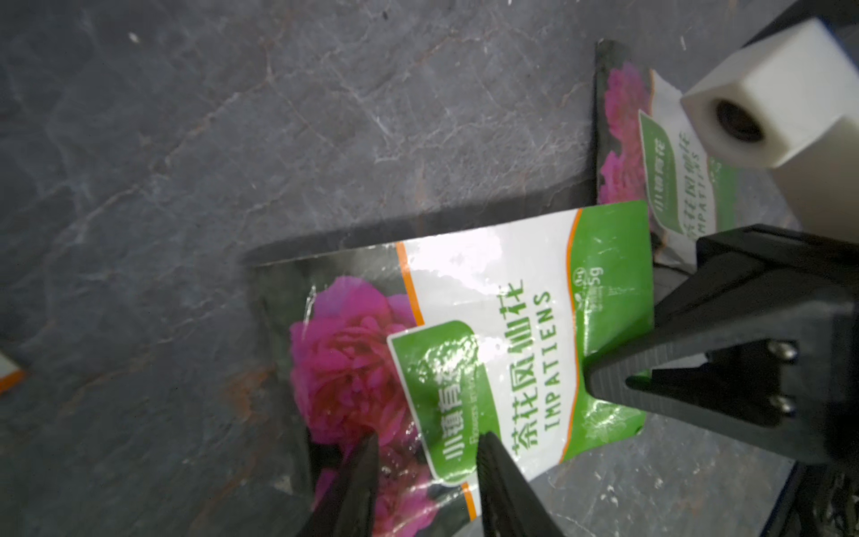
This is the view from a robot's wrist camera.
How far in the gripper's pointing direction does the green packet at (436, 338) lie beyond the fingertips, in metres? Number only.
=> 0.017
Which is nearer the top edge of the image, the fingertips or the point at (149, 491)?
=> the fingertips
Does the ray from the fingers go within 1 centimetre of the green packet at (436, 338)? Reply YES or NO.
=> NO
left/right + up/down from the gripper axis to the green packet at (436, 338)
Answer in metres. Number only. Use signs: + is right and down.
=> 0.003, -0.025
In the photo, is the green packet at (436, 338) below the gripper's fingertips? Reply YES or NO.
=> NO
